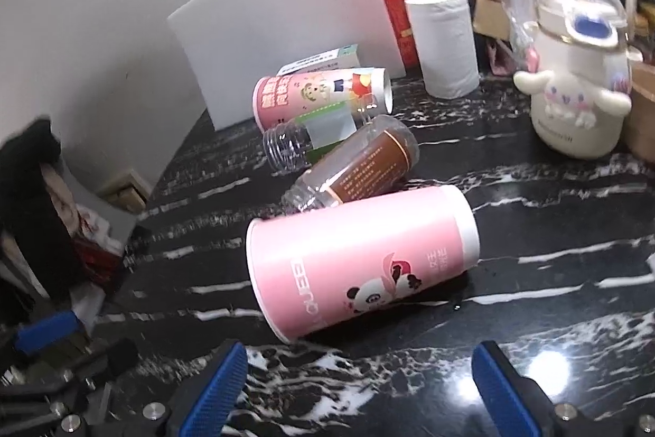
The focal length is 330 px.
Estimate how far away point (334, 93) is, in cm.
34.1
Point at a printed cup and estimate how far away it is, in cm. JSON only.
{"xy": [280, 99], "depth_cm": 35.4}
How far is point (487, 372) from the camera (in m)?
0.101
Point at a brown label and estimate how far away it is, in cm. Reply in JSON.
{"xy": [385, 163], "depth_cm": 26.3}
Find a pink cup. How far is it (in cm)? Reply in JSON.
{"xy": [321, 268], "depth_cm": 18.1}
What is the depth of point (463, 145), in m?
0.308
